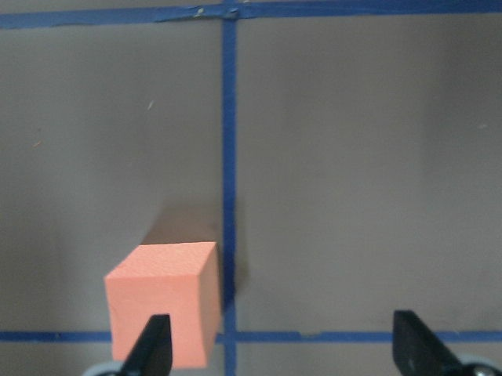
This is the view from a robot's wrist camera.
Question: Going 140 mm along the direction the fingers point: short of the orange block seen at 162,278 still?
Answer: no

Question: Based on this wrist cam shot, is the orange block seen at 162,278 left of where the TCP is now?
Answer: yes

